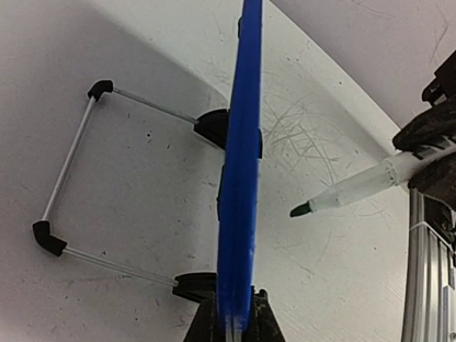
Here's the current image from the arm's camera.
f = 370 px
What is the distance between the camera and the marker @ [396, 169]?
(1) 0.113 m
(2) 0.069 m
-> (1) 0.113 m
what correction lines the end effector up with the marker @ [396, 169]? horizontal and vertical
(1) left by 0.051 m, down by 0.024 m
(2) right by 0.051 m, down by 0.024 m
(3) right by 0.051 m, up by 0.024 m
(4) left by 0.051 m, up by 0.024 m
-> (3) right by 0.051 m, up by 0.024 m
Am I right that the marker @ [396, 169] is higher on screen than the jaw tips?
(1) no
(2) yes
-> (2) yes
